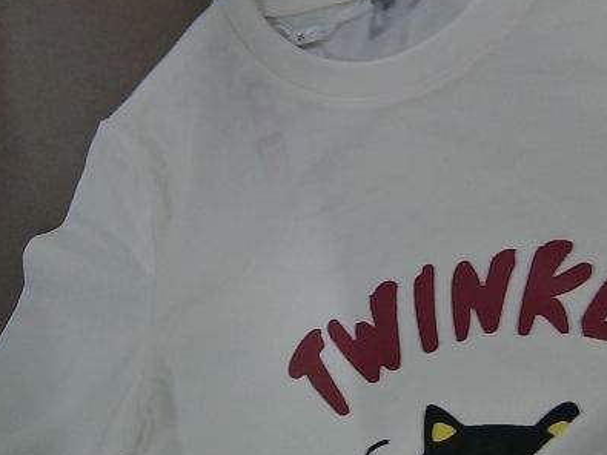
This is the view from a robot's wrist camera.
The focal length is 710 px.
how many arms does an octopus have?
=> an octopus has eight arms.
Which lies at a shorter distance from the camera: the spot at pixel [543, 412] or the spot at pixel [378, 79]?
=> The spot at pixel [543, 412] is nearer.
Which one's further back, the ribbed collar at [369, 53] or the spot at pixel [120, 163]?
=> The spot at pixel [120, 163], by depth.
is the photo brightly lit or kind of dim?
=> it's kind of dim, with muted lighting.
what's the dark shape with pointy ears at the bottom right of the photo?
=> a printed black cat
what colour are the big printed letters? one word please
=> red
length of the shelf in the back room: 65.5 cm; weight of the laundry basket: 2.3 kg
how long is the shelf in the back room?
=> the shelf in the back room is 65.5 cm long.
